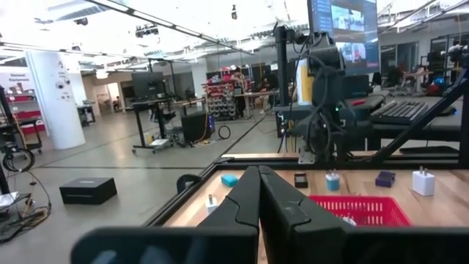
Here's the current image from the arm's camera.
<question>With only a small cloth at hand, which would be easier to cover completely, the white adapter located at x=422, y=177 or the white column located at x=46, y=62?</question>
<answer>the white adapter</answer>
<question>In a nearest-first ordering of the white adapter and the white column by distance from the camera, would placing the white column first be wrong or correct?</question>
<answer>wrong</answer>
<question>Towing the white adapter and the white column away from the lens together, is the white column the trailing one?</question>
<answer>no</answer>
<question>If the white column were nudged slightly to the right in the image, would the gap between it and the white adapter in the photo shrink?</question>
<answer>yes</answer>
<question>If you resized a life-size image of the white adapter to match the actual dimensions of the white column, would you be enlarging it?</question>
<answer>yes</answer>
<question>If the camera pans steadily, which direction, left or right, makes the white adapter drop out of view soonest?</question>
<answer>left</answer>
